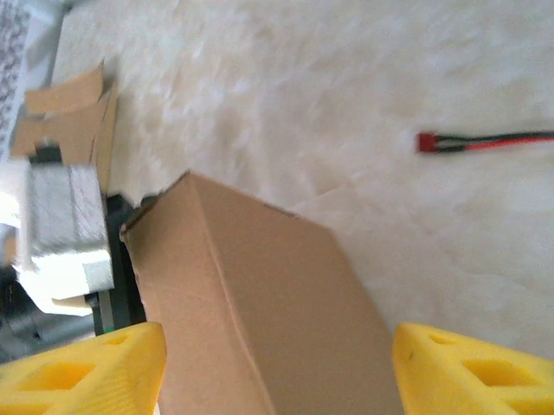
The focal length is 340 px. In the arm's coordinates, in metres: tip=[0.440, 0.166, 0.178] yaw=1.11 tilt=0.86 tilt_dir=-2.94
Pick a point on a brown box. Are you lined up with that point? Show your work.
Brown box: pixel (273, 328)
Spot straight below the gripper: (422, 300)
Gap right in the picture ≈ -0.023 m
Gap up in the picture ≈ -0.003 m
Picture right, in the arm's axes = (cos(yaw), sin(yaw)) = (cos(1.11), sin(1.11)) = (0.445, 0.896)
Picture up, in the arm's axes = (-sin(yaw), cos(yaw)) = (-0.896, 0.445)
Move = gap right × picture right + gap up × picture up = -0.023 × (0.445, 0.896) + (-0.003) × (-0.896, 0.445) = (-0.008, -0.022) m
Goal = tip + move = (0.440, 0.166) + (-0.008, -0.022) = (0.432, 0.144) m
Distance to move = √((-0.008)² + (-0.022)²) = 0.023 m
Lined up (within 0.02 m)? 0.023 ≥ 0.02, so no
